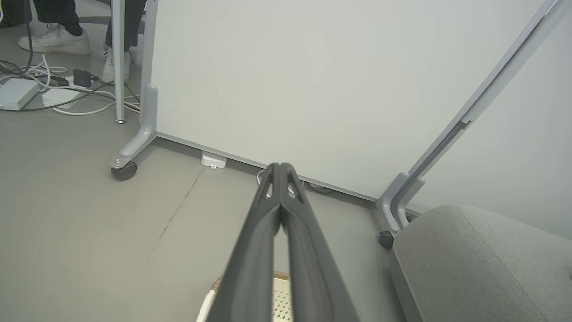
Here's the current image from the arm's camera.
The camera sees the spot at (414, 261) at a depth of 56.9 centimeters.
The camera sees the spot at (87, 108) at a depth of 83.5 centimeters.
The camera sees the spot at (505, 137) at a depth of 74.6 centimeters.
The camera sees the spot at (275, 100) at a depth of 69.6 centimeters.
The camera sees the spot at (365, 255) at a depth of 75.1 centimeters.
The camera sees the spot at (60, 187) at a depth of 55.1 centimeters.
